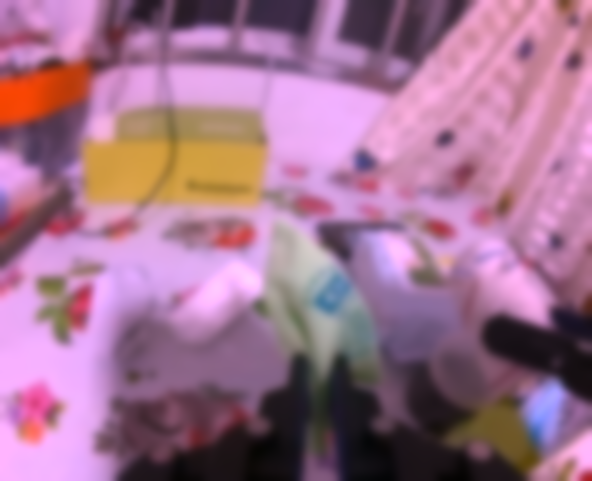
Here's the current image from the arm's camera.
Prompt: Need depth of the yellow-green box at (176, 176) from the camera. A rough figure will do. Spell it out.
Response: Thirty-eight centimetres.

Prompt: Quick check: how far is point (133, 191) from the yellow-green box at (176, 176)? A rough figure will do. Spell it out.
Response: Six centimetres.

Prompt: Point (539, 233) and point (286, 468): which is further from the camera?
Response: Point (539, 233).

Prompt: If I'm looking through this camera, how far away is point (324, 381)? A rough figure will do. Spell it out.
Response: Ten centimetres.

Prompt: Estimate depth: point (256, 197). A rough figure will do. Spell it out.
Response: Forty-two centimetres.

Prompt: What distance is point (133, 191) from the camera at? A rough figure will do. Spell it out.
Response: Thirty-seven centimetres.

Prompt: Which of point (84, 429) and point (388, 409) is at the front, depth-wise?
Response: Point (84, 429).

